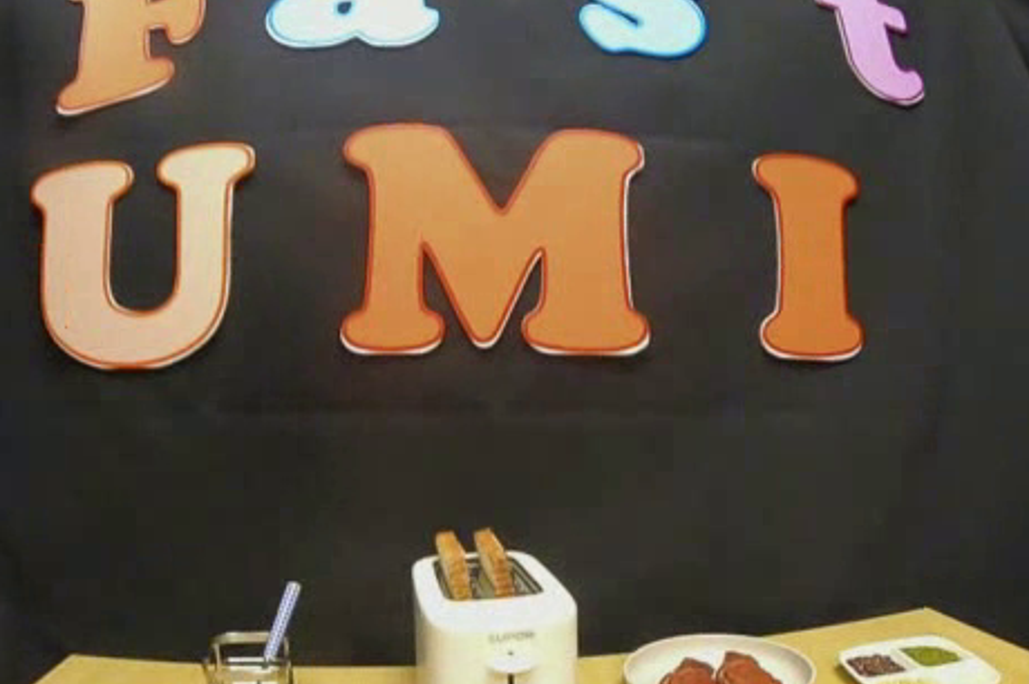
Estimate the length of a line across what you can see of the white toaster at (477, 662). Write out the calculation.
Physical size ≈ 12.0 cm
Edge pixels: (416, 666), (575, 657)
Size in the image = √((575 - 416)² + (666 - 657)²) = 159 px
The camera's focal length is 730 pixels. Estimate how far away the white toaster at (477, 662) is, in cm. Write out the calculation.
Distance from the camera = focal length · physical size / size in the image = 730 · 12.0 / 159 = 55.1 cm
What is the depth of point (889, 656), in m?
0.644
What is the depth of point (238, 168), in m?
0.777
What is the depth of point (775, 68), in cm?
82.7
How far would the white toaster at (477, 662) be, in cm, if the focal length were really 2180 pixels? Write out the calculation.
Distance from the camera = focal length · physical size / size in the image = 2180 · 12.0 / 159 = 164.5 cm
